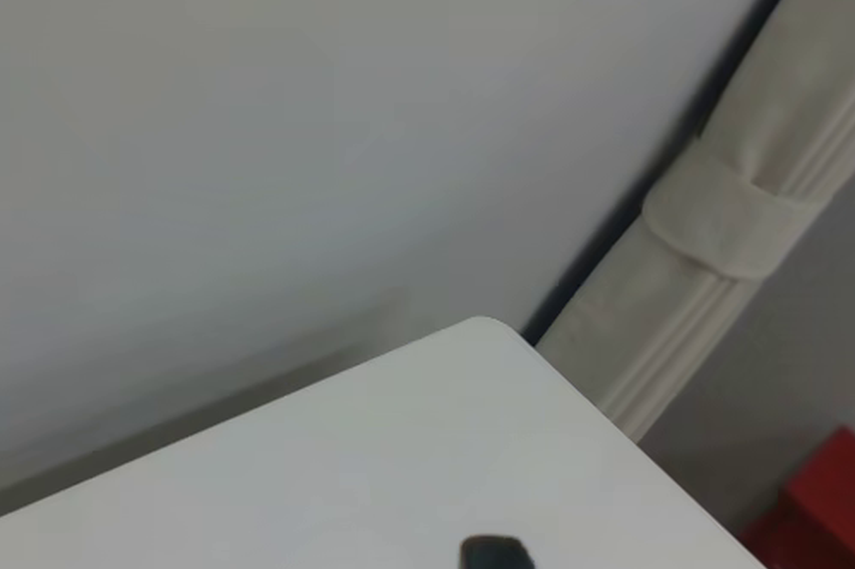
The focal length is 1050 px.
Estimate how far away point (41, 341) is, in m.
0.61
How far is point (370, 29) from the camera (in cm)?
61.0
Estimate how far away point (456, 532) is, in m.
0.68
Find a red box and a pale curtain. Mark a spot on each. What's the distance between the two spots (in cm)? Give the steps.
Red box: pixel (840, 525), depth ≈ 140.9 cm
Pale curtain: pixel (751, 215), depth ≈ 119.4 cm
Offset in the image plane ≈ 42.9 cm
Depth offset = 140.9 − 119.4 = 21.5 cm
Straight-line distance = √(offset in the image plane² + depth offset²) = √(42.9² + 21.5²) = 48.0 cm
